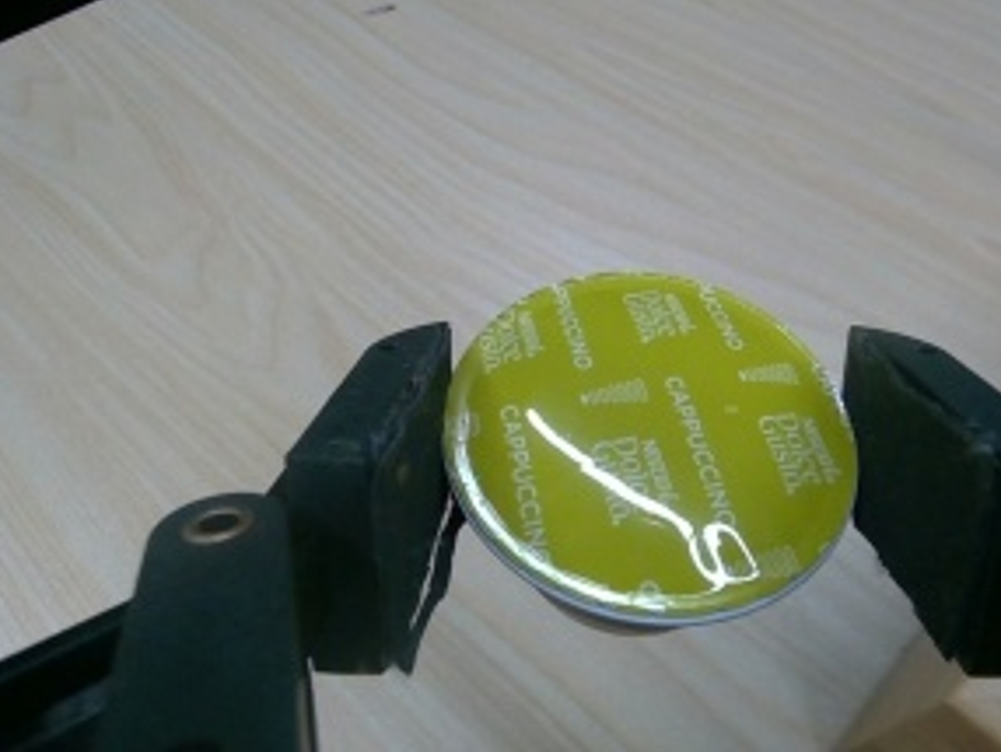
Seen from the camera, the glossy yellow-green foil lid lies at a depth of 0.080 m.
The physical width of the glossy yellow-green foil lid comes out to 0.044 m.
